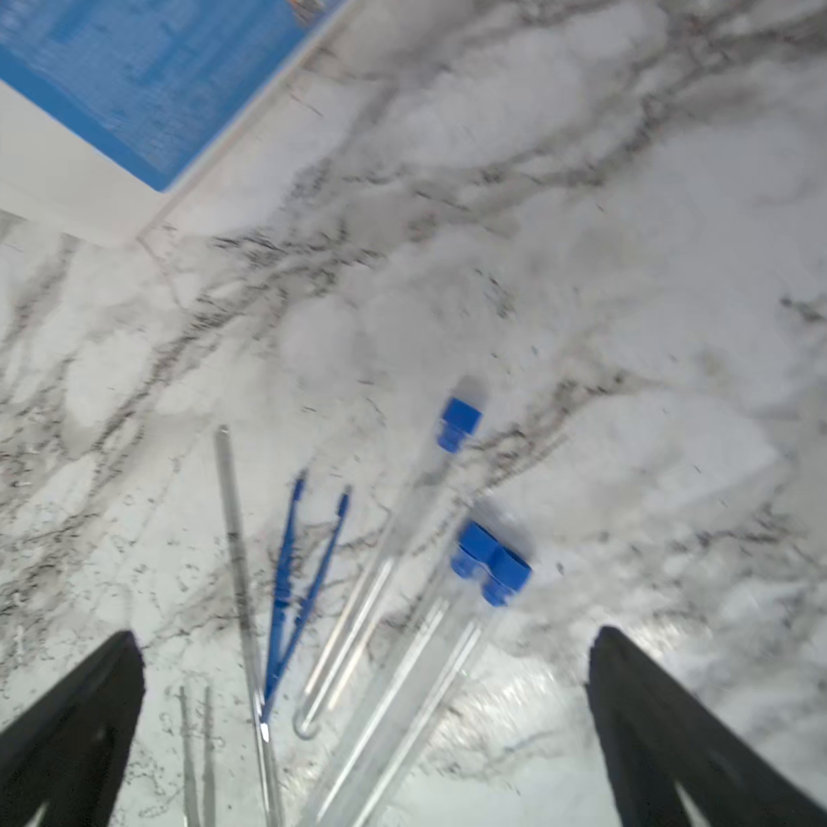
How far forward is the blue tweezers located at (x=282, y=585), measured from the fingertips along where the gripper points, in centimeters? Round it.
10 centimeters
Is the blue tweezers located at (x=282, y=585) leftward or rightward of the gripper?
left
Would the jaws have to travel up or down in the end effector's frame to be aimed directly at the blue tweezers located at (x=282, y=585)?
down
